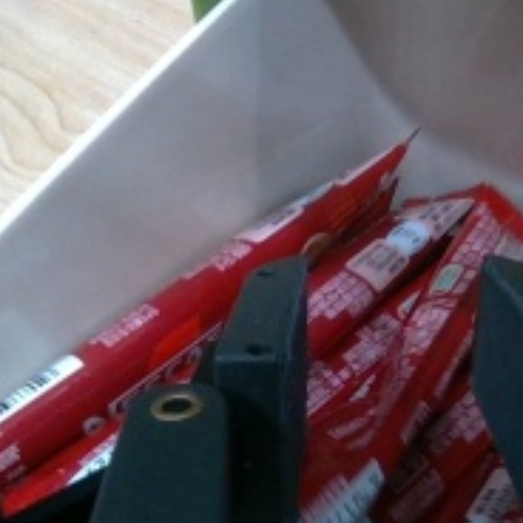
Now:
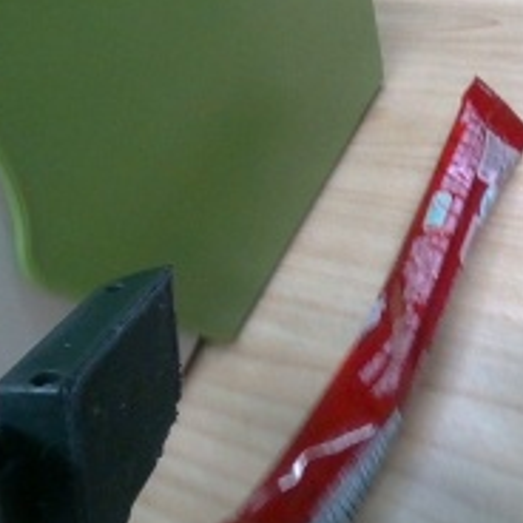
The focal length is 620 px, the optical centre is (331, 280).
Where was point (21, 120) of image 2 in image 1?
out of view
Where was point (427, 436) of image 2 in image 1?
out of view
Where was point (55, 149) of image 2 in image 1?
out of view
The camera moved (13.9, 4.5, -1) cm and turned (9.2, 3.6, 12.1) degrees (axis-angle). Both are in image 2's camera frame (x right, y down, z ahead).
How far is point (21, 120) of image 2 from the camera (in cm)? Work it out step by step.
In image 1: out of view, so can't triangulate
Depth by eye ~ 9.5 cm
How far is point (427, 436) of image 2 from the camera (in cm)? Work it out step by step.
In image 1: out of view, so can't triangulate
Depth by eye ~ 14.4 cm
